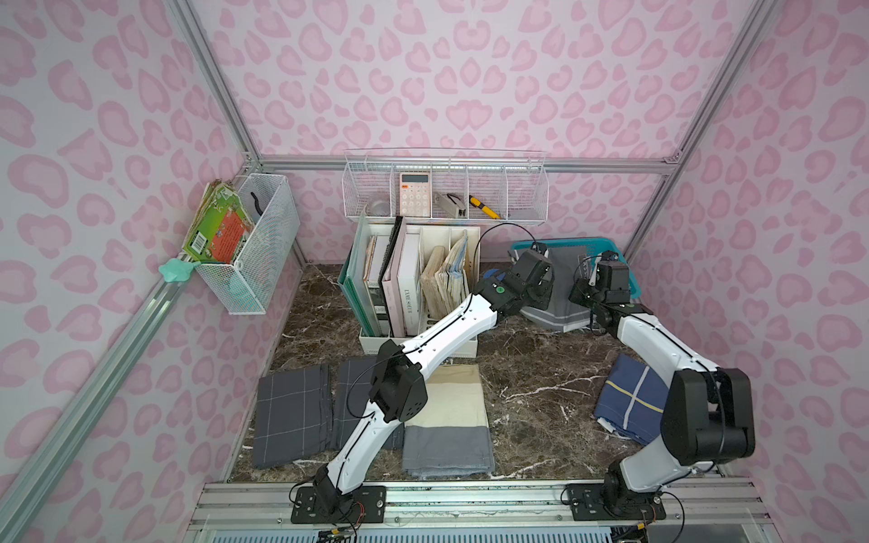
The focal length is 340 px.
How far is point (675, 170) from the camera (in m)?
0.968
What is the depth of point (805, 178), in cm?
65.9
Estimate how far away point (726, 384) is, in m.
0.484
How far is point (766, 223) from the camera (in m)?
0.743
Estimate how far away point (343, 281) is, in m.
0.764
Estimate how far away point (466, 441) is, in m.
0.820
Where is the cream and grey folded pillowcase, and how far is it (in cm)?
(451, 437), 83.0 cm
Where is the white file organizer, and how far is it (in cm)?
(420, 273), 93.3 cm
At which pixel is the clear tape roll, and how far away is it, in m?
(381, 209), 1.000 m
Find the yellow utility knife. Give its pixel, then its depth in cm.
(487, 210), 99.7 cm
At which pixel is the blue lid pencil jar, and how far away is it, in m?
(502, 276), 0.684 m
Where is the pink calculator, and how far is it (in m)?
(415, 199), 0.966 m
